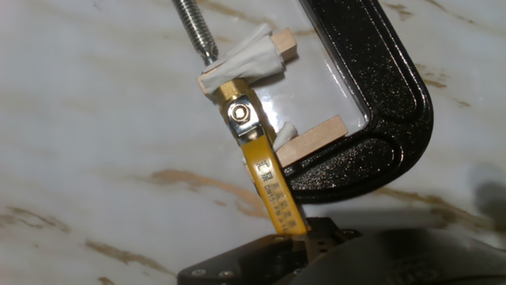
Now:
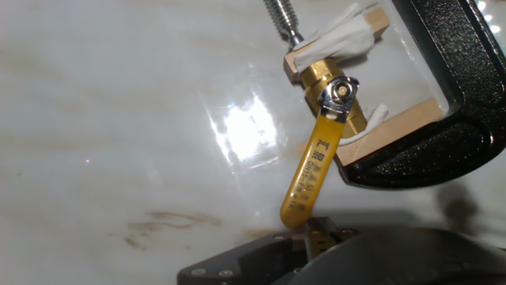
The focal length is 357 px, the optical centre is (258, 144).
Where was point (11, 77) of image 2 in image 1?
out of view
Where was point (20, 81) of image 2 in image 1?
out of view
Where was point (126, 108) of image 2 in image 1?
[8, 106]
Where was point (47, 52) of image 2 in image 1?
out of view
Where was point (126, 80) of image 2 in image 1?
[13, 81]
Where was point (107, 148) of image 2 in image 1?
out of view
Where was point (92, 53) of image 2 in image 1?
out of view
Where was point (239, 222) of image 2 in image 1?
[85, 233]
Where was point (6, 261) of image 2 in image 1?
out of view
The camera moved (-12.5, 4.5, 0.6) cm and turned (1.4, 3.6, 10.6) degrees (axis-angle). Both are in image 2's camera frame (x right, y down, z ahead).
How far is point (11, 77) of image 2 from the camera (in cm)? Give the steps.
In image 1: out of view, so can't triangulate
Depth by eye ≈ 28.3 cm
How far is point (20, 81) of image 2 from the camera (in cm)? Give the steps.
In image 1: out of view, so can't triangulate
Depth by eye ≈ 28.2 cm
